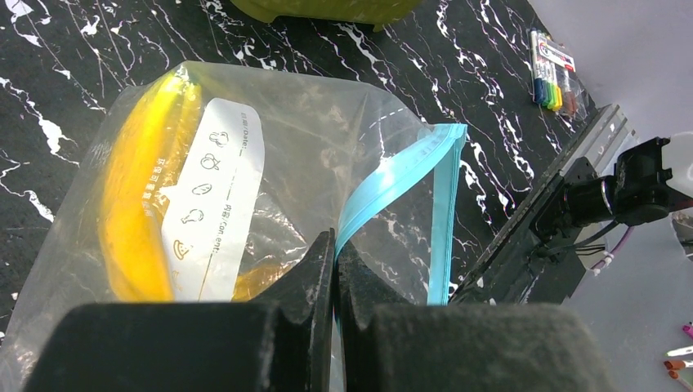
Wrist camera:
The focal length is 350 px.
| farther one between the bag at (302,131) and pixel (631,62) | pixel (631,62) |
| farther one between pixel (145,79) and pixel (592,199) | pixel (592,199) |
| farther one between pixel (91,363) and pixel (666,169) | pixel (666,169) |
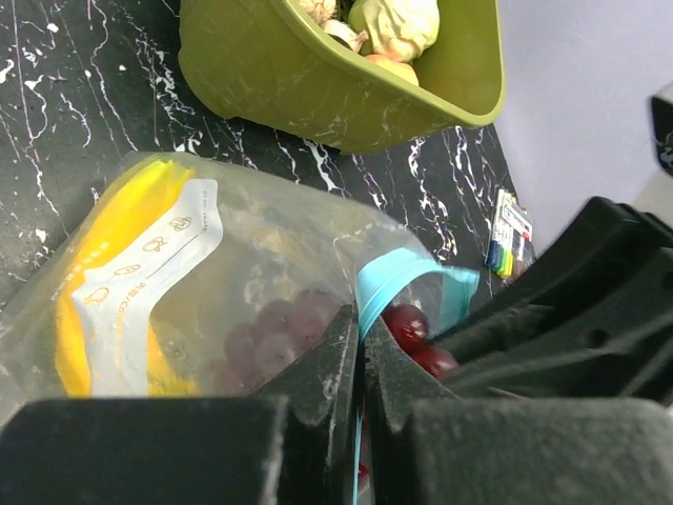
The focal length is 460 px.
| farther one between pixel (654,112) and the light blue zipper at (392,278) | pixel (654,112) |
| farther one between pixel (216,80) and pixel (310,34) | pixel (216,80) |
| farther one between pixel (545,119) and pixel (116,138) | pixel (545,119) |
